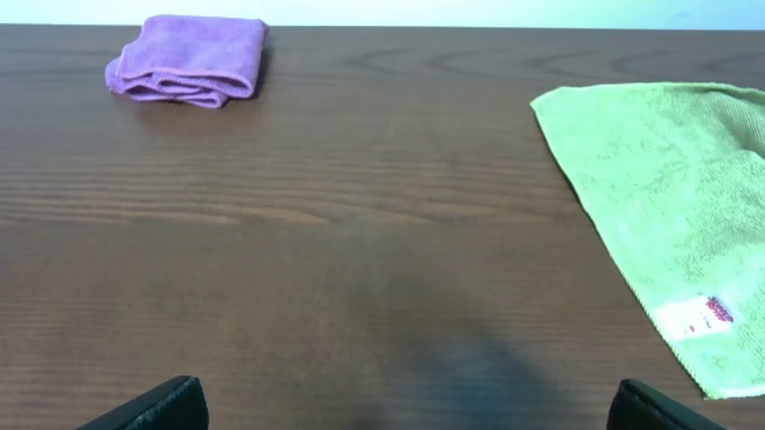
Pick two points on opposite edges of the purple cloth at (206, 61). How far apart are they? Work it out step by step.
Physical span: about 12.7 cm
Edges: (118, 57), (259, 64)
Span in pixels = sqrt((259 - 118)^2 + (64 - 57)^2) = 141 px
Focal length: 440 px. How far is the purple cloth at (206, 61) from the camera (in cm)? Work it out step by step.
Distance from the camera = focal length * physical span / span in pixels = 440 * 12.7 / 141 = 39.6 cm
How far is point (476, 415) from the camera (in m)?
0.221
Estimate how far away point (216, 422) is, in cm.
21.6
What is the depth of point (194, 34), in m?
0.441
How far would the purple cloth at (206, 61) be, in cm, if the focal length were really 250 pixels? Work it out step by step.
Distance from the camera = focal length * physical span / span in pixels = 250 * 12.7 / 141 = 22.5 cm
